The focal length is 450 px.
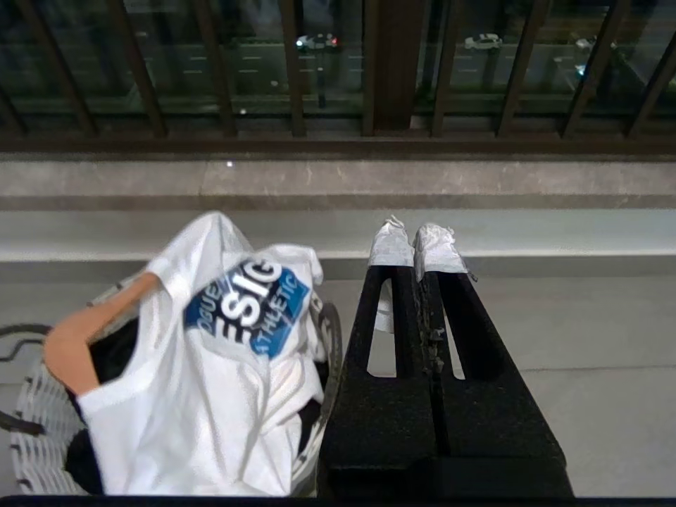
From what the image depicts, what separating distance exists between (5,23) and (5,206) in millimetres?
307

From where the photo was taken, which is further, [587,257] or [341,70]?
[587,257]

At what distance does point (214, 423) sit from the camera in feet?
1.464

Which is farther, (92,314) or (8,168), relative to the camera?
(8,168)

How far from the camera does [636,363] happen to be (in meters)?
0.862

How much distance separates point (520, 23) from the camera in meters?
0.700

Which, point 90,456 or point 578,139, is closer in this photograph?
point 90,456

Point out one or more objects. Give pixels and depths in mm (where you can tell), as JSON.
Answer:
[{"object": "white woven laundry basket", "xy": [33, 436], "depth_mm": 548}, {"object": "wooden hanger", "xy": [79, 337]}]

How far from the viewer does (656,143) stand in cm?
79.9

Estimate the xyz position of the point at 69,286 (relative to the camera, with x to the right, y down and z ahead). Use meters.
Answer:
(-0.583, 0.071, 1.052)

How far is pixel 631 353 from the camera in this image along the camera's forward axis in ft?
2.872

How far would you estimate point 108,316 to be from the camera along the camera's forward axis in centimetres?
56.9

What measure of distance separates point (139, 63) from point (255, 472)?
2.148ft

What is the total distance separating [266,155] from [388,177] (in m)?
0.232

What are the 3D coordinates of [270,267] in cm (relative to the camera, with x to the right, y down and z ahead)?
(-8.2, 1.6, 58.1)

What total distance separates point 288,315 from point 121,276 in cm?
65.0

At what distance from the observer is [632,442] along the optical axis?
769mm

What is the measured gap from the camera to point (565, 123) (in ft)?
2.619
